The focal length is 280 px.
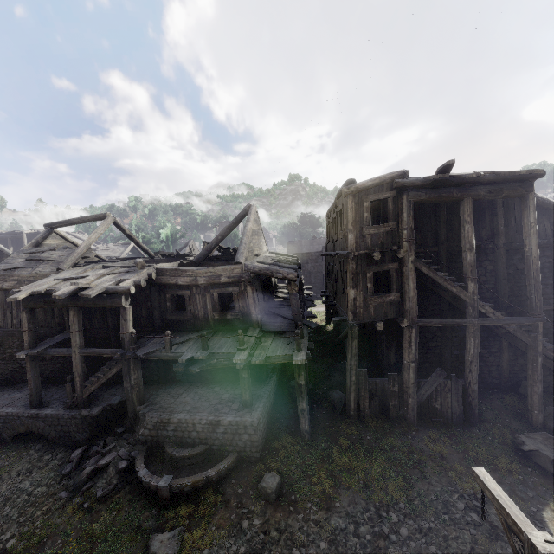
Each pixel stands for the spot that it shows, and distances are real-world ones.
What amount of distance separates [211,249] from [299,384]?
29.0 ft

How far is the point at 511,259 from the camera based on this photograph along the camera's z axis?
1265cm

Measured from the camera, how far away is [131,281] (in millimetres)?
11664

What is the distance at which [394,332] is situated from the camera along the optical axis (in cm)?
1319

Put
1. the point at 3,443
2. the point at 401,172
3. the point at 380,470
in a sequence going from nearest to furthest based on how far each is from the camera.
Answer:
the point at 380,470 → the point at 401,172 → the point at 3,443

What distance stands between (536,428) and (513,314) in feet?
15.4

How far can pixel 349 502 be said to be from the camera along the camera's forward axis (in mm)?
8594

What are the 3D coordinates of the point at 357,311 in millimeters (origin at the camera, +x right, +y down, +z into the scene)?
(3256, 1391, 11266)

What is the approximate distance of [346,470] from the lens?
31.4 feet

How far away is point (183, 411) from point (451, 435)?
10.5m

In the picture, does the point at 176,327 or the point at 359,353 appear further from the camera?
the point at 359,353

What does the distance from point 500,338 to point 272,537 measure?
12.5 metres

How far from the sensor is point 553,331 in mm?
12602

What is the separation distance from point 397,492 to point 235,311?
8827mm

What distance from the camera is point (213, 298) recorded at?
13.1 metres

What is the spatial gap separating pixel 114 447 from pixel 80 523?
2.32 meters

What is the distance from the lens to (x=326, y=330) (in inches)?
764

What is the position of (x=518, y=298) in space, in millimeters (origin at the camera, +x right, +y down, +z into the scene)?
(11049, 972, 12695)

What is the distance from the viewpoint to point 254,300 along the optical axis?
12750 mm

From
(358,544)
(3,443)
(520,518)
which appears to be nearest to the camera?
(520,518)

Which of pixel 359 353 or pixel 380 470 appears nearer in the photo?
pixel 380 470

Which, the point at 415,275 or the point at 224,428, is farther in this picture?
the point at 415,275

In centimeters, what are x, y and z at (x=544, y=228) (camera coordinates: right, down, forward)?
(1200, -216, 1245)
